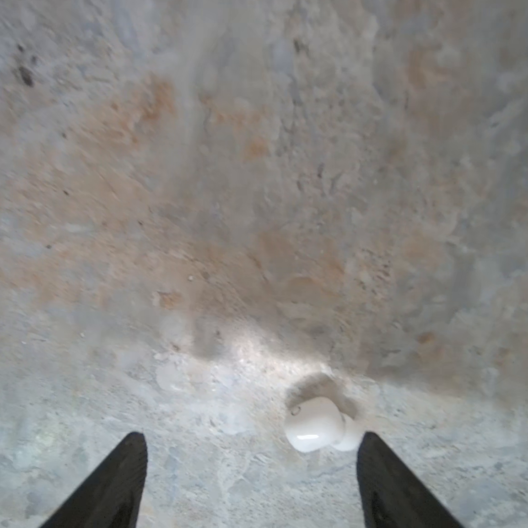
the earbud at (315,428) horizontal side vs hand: right
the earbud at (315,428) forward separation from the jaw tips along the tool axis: 2.0 centimeters
